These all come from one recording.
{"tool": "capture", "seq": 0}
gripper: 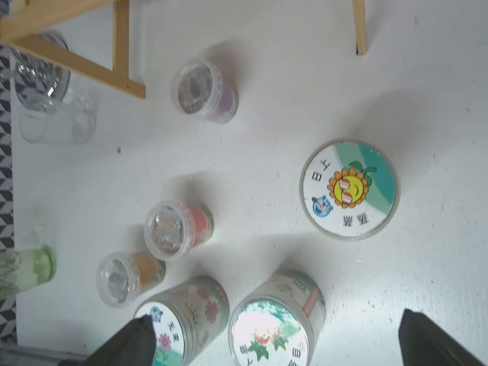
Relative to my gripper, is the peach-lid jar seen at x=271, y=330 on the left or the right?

Right.

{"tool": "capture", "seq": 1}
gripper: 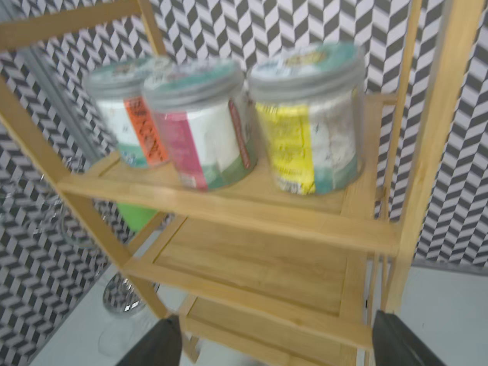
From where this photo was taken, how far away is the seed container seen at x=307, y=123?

Approx. 169 mm.

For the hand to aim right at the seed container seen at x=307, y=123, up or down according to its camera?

Up.

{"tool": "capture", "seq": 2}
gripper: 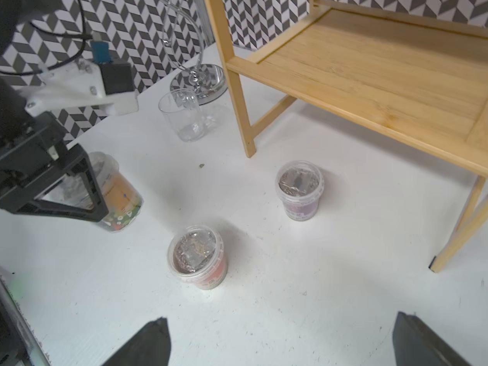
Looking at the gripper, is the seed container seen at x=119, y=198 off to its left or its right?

Left.

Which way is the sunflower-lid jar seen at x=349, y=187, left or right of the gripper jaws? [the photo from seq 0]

Right.

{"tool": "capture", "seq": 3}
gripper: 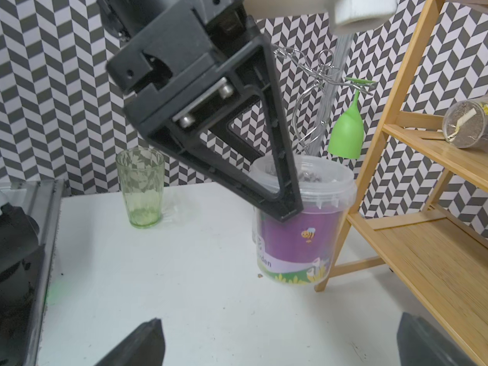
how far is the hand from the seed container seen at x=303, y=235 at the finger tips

Approx. 63 mm.

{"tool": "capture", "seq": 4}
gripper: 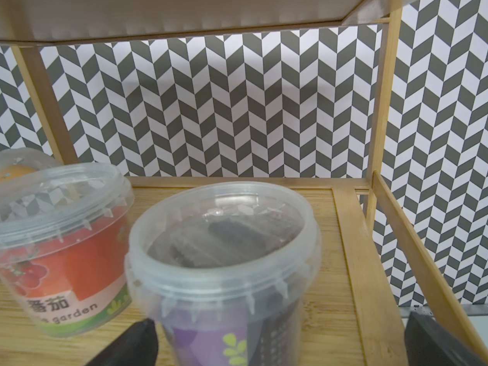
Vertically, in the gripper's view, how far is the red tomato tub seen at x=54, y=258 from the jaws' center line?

Up 5 mm.

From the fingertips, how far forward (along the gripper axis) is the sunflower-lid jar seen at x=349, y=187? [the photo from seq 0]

Approx. 128 mm.

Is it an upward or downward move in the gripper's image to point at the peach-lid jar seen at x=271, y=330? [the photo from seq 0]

Down.

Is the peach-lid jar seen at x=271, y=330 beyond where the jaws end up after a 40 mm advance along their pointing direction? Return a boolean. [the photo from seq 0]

True

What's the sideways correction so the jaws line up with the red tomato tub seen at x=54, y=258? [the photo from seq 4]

Left 93 mm.

